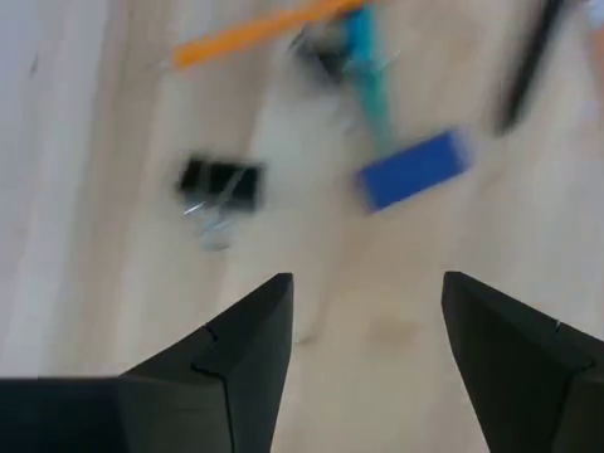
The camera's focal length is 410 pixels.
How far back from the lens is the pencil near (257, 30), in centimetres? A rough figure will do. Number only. 16
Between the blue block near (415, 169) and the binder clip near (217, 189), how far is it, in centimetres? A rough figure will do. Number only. 8
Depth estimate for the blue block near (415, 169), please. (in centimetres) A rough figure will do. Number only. 17
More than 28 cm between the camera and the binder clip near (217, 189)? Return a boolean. false
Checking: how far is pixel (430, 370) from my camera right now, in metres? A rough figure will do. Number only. 0.18
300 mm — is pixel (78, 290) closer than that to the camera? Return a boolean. true
